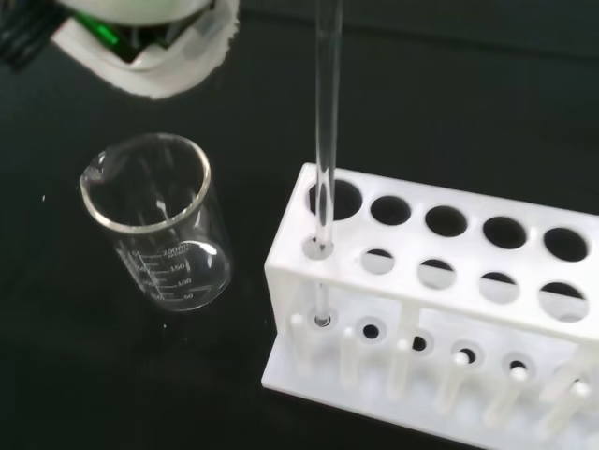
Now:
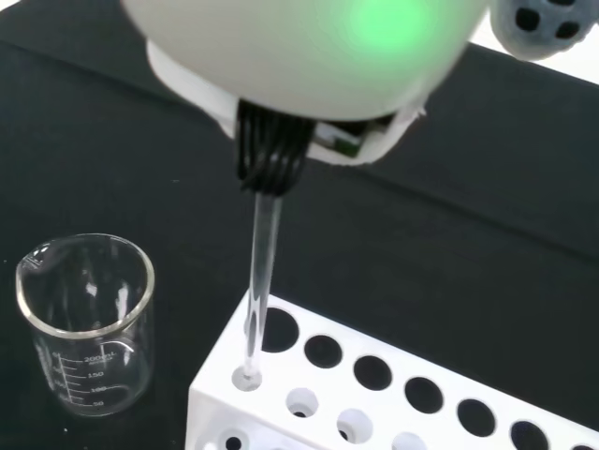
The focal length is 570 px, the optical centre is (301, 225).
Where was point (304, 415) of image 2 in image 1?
[382, 272]
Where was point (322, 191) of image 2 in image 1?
[371, 60]
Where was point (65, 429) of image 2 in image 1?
[165, 325]
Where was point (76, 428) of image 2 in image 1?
[173, 322]
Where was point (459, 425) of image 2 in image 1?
[548, 254]
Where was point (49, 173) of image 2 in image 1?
[98, 97]
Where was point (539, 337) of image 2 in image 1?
out of view
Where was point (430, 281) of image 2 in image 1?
[501, 130]
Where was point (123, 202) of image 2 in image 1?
[173, 110]
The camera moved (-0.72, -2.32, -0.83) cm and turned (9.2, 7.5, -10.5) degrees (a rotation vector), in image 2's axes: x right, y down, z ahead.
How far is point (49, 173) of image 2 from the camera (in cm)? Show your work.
Same point in image 1: (98, 97)
Lens distortion: small
Without the rotation = (98, 97) rotated by (-9.2, -7.5, 10.5) degrees = (37, 144)
Parallax in y = 144 − 173 = -29 px
Pixels from centre = 144 − 225 = -81 px
Depth = (focal length × move down − pixels from centre × move ahead) ÷ parallax = (570 × (-2.32) − (-81) × (-0.83)) ÷ (-29) = (-1322.4 − 67.23) ÷ (-29) = -1389.63 ÷ (-29) = 47.9 cm
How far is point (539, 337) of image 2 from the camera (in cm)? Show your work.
Same point in image 1: out of view, so can't triangulate
Depth by eye ≈ 44.7 cm
